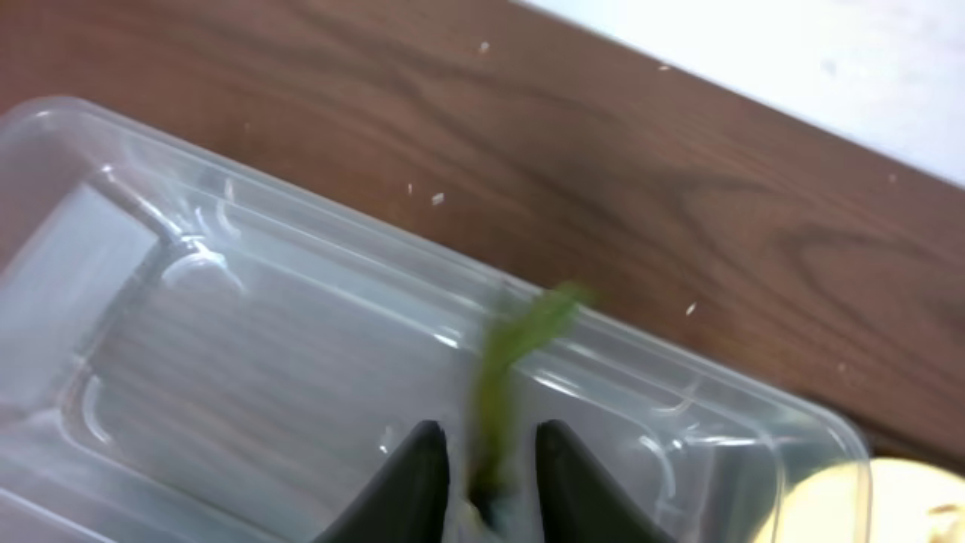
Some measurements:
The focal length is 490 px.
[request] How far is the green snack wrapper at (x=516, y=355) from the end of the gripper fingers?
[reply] 7in.
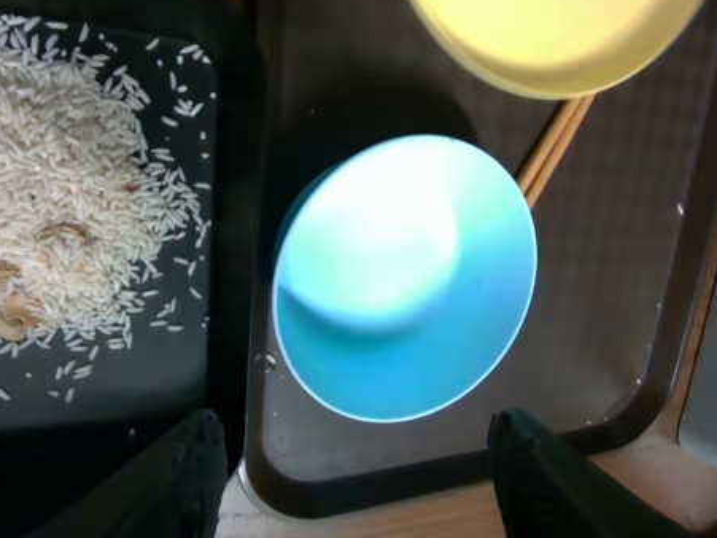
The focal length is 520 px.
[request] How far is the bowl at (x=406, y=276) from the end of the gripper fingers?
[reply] 6in.
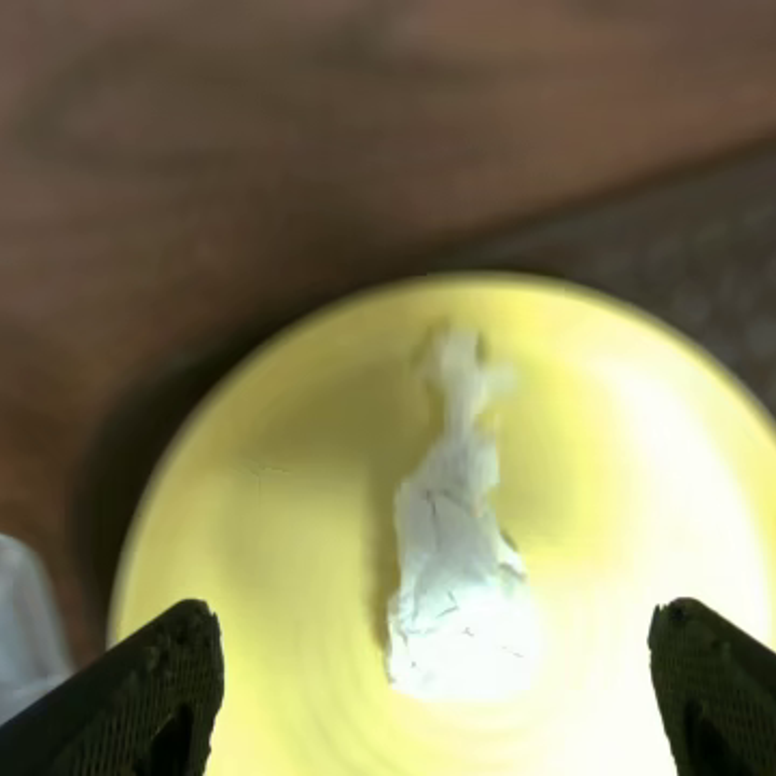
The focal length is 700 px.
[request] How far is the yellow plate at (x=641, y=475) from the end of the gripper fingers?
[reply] 5in.
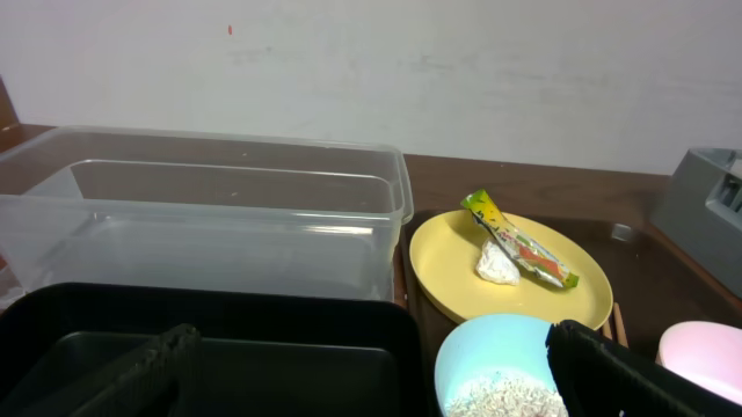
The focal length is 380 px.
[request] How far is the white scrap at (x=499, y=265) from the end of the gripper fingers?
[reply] 11in.
